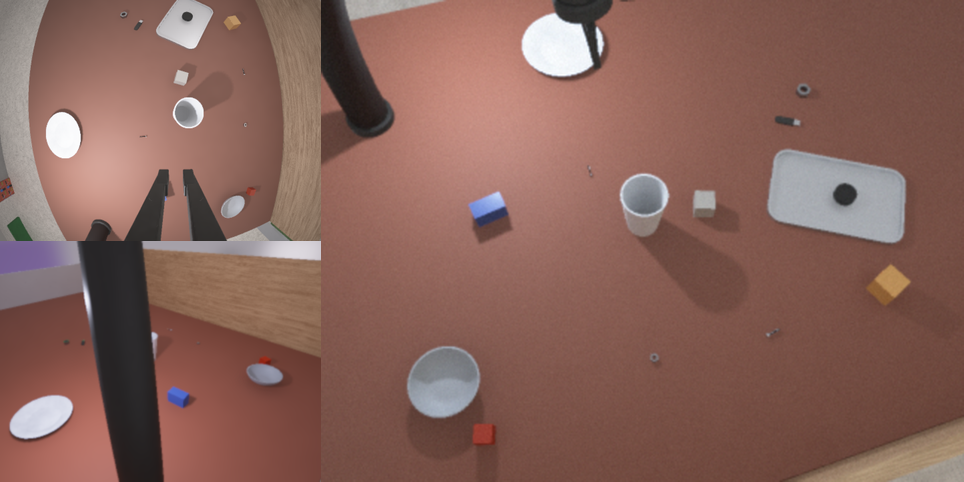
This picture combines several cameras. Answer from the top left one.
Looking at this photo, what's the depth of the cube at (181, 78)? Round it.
45 centimeters
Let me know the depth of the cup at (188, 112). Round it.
49 centimeters
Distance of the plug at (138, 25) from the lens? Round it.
47 centimeters
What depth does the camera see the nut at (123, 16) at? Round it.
46 centimeters
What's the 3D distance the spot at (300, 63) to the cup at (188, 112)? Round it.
53 centimeters
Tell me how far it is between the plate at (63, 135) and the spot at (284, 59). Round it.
99 centimeters
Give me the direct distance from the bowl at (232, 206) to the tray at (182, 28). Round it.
77 centimeters
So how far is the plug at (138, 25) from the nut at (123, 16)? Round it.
8 centimeters
